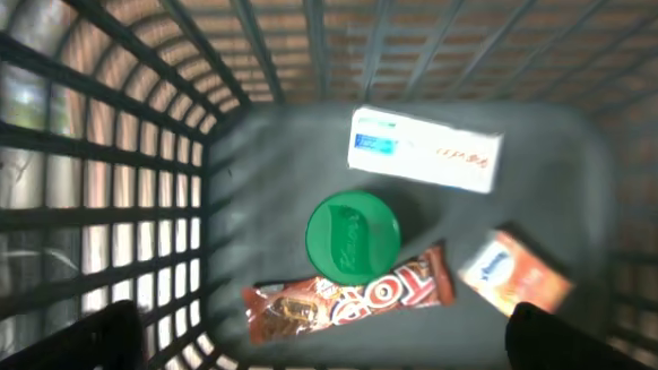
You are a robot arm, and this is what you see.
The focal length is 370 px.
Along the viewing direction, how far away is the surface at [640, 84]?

26.2 centimetres

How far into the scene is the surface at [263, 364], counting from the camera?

31.4 centimetres

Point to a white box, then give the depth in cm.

[425, 149], 32.5 centimetres

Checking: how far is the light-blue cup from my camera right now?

Not in frame

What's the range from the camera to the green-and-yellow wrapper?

Not in view

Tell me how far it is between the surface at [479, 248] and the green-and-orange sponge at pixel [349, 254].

Can't see any green-and-orange sponge

